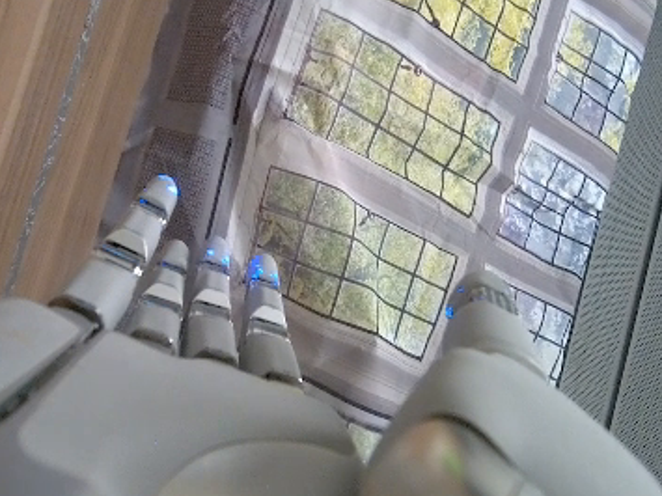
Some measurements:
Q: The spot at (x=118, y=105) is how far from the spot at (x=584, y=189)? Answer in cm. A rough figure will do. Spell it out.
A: seventy-nine centimetres
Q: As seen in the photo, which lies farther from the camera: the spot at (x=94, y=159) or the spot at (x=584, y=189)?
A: the spot at (x=584, y=189)
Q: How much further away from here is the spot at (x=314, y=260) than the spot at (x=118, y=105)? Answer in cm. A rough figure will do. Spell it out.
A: eleven centimetres
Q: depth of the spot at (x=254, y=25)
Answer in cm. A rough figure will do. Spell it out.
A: fifty-nine centimetres
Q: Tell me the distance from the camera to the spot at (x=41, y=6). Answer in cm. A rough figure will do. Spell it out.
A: twenty-four centimetres
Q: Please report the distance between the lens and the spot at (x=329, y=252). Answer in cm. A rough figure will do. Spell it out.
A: fifty-nine centimetres
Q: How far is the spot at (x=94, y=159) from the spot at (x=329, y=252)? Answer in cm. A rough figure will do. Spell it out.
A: thirty-two centimetres
